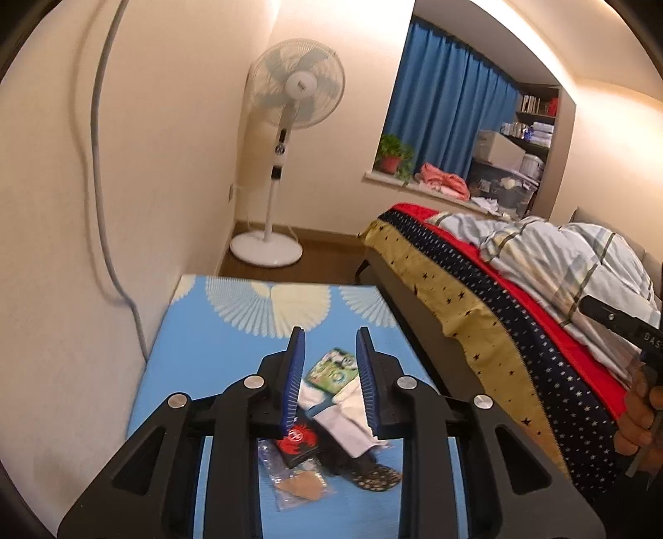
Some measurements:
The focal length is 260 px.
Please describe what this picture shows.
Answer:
A black two-jawed gripper is held over a pile of small items on a blue patterned surface in a bedroom with a bed, a white standing fan and a curtained window area.
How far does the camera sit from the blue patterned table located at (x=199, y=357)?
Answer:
roughly 335 mm
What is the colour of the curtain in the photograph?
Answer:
Blue
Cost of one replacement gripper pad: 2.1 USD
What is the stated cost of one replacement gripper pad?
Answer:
2.1 USD
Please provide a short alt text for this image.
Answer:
A gripper reaches towards assorted small items on a blue surface in a bedroom.
